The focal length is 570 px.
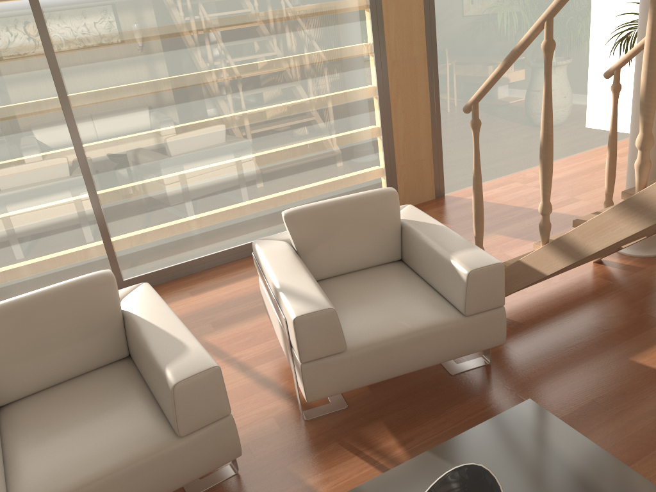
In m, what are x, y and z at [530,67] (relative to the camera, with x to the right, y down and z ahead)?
(1.73, -1.52, 4.85)

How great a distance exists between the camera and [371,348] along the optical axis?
221 cm

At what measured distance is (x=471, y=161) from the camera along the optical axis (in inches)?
191

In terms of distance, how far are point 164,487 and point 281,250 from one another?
116 cm

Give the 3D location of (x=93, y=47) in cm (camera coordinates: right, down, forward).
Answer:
(-136, -116, 331)

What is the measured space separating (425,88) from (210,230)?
6.51ft

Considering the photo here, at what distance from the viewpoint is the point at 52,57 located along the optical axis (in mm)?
3231

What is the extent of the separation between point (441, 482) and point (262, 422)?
3.56ft

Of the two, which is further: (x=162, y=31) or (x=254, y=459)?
(x=162, y=31)

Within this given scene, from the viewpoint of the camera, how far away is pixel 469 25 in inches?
175

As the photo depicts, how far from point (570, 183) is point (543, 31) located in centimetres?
132

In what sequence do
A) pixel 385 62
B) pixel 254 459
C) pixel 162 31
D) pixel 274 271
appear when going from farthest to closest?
pixel 385 62, pixel 162 31, pixel 274 271, pixel 254 459

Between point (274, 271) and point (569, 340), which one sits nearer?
point (274, 271)

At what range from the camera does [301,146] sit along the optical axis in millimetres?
4089

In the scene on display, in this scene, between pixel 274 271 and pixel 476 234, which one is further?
pixel 476 234

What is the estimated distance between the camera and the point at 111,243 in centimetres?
368

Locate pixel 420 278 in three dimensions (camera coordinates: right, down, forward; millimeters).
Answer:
(428, 153, 2627)

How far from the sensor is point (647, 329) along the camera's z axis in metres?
2.69

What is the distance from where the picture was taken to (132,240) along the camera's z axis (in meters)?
3.74

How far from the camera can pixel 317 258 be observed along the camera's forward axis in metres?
2.69

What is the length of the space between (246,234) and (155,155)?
33.5 inches

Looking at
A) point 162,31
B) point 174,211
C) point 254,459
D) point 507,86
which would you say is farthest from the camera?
point 507,86

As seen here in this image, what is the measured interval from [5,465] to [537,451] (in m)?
1.67
